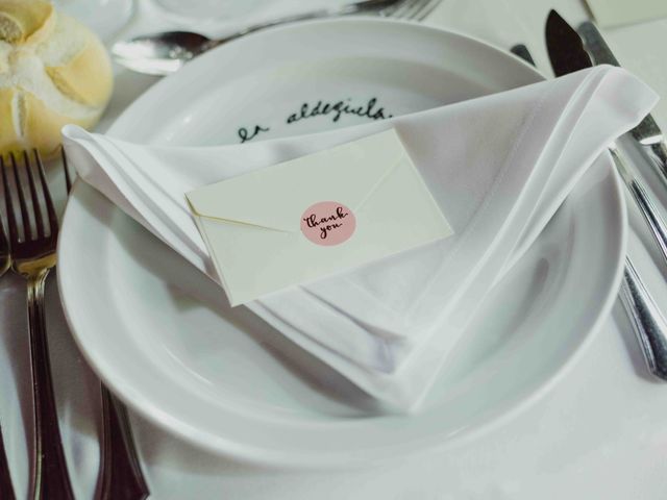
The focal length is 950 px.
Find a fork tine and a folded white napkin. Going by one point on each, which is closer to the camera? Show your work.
Fork tine: at (33, 196), depth ≈ 48.7 cm
Folded white napkin: at (421, 283), depth ≈ 42.2 cm
Comparison: 42.2 < 48.7
Answer: folded white napkin
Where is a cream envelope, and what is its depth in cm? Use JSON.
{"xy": [316, 217], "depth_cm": 45.3}
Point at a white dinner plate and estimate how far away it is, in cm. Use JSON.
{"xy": [250, 356], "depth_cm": 42.7}
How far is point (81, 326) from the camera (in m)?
0.410
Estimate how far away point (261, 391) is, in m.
0.415
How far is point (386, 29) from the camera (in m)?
0.537
